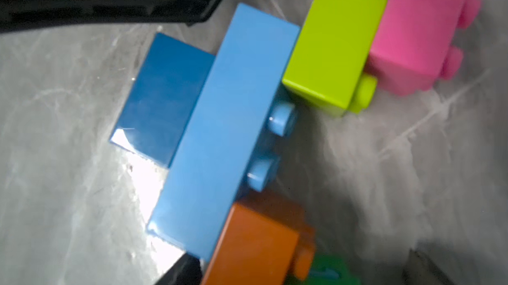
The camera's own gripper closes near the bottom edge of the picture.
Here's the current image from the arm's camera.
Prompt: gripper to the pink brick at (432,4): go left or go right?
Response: Right.

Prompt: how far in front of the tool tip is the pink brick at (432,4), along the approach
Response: 1.6 centimetres.

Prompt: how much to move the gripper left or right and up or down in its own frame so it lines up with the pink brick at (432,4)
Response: Right by 3.6 centimetres; up by 7.8 centimetres.

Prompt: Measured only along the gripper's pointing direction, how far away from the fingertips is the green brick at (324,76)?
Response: 0.8 centimetres.

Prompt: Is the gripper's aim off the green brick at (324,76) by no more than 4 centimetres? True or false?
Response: False.

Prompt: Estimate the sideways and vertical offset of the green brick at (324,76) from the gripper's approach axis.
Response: Right by 0.7 centimetres; up by 6.2 centimetres.

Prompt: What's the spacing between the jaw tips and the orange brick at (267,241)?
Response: 3.4 centimetres.

